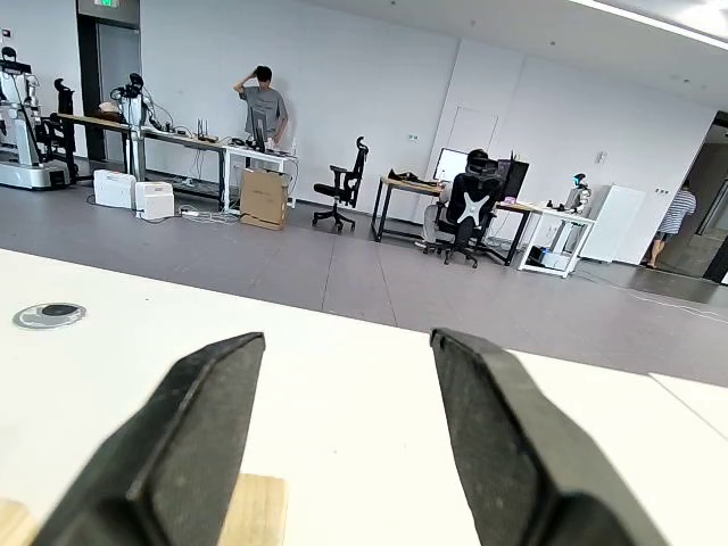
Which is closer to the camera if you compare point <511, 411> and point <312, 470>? point <511, 411>
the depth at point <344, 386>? 320 millimetres
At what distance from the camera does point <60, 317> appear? 336 millimetres
